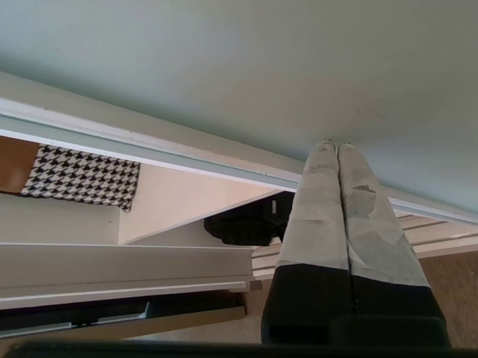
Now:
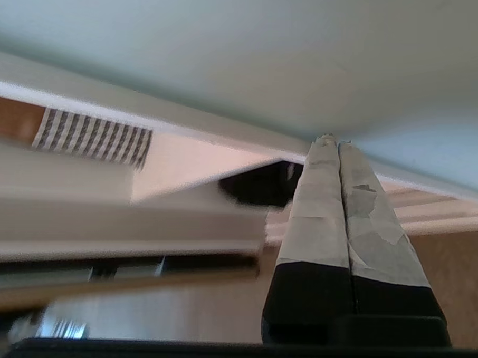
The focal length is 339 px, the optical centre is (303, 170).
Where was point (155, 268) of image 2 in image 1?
[140, 311]
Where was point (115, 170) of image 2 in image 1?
[102, 213]
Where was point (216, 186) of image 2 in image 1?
[202, 224]
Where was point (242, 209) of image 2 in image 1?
[228, 246]
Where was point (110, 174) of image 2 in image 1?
[96, 218]
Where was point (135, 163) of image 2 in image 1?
[123, 204]
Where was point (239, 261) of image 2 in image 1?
[226, 299]
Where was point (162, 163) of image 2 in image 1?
[150, 204]
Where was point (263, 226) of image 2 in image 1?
[250, 261]
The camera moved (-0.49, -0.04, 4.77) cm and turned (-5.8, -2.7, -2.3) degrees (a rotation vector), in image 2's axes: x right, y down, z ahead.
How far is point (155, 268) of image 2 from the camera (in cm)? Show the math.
Match in image 1: (140, 311)
Lens distortion: small
Without the rotation = (140, 311) rotated by (5.8, 2.7, 2.3) degrees = (160, 264)
Shift in x = 160 - 155 = 5 px, too small to triangulate
Depth by eye ≈ 101.9 cm
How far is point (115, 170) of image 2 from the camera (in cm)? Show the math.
Match in image 1: (102, 213)
Lens distortion: small
Without the rotation = (102, 213) rotated by (5.8, 2.7, 2.3) degrees = (123, 170)
Shift in x = 123 - 115 = 8 px, too small to triangulate
Depth by eye ≈ 83.9 cm
